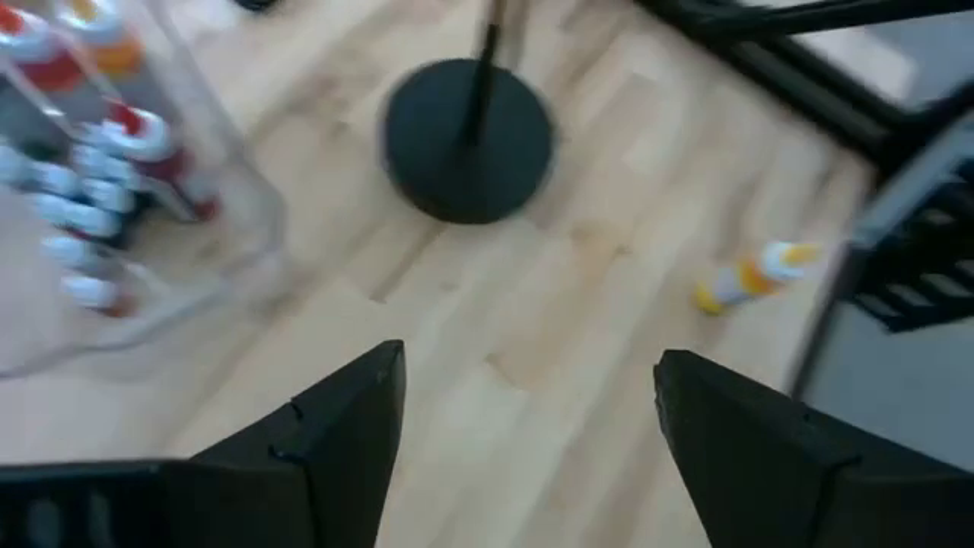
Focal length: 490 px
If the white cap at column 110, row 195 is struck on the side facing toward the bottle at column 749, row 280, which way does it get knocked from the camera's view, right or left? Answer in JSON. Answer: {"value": "left"}
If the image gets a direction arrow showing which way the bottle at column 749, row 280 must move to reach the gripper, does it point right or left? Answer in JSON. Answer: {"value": "left"}
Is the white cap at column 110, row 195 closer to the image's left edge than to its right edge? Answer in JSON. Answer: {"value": "yes"}
